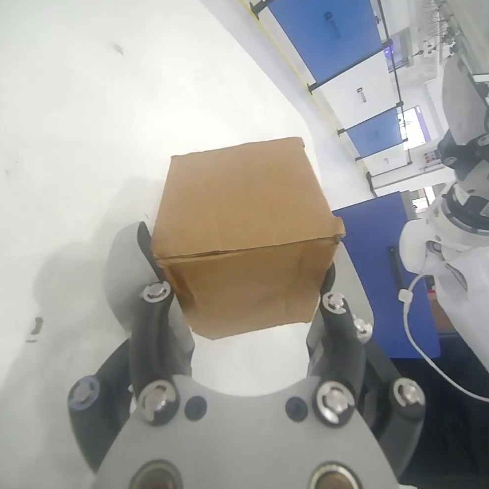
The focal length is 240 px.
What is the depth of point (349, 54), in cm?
299.6
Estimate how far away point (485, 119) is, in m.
0.135
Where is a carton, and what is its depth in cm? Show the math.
Pixel: (243, 230)
Endpoints: (154, 255), (341, 220)
Size in the image = sqrt((341 - 154)^2 + (255 - 220)^2) = 190 px
True size: about 7.5 cm
Distance = focal length * true size / size in the image = 240 * 7.5 / 190 = 9.5 cm
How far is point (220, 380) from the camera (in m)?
0.187
